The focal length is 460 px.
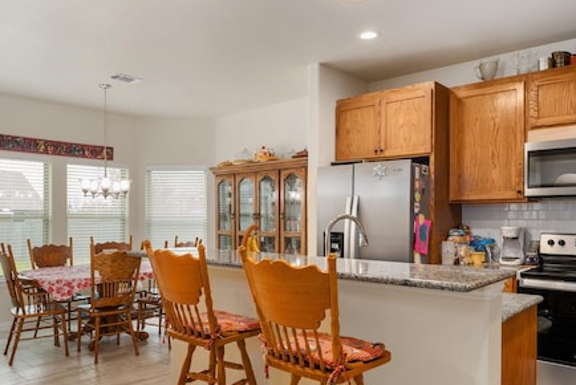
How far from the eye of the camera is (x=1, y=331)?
194 inches

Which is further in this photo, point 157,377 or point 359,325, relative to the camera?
point 157,377

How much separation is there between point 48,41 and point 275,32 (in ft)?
5.87

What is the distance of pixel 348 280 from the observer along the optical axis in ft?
6.33

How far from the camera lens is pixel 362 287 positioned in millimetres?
1969

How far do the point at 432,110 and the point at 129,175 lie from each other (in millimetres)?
4214

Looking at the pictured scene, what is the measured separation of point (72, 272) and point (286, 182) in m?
2.34

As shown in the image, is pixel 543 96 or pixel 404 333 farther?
pixel 543 96

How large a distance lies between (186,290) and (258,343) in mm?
664

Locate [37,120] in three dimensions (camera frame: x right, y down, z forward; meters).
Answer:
(-3.00, -0.86, 5.45)

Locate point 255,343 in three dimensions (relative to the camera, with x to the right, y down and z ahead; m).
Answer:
(-0.17, 0.81, 2.39)

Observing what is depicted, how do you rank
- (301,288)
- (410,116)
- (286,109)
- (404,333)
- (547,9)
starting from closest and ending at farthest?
(301,288)
(404,333)
(547,9)
(410,116)
(286,109)

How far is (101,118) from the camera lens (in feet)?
19.9

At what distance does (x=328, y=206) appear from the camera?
4.01 metres

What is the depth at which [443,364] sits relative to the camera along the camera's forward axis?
5.68ft

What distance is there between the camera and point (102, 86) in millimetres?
4905

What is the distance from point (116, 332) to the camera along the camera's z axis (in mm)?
4346

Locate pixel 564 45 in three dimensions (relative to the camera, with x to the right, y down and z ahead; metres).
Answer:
(2.13, -1.12, 3.75)

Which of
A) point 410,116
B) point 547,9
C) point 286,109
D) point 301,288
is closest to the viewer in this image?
point 301,288

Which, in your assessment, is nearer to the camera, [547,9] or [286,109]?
[547,9]

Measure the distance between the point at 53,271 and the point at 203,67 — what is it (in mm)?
2492

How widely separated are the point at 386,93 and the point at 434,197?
1000 millimetres

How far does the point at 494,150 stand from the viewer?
12.4ft
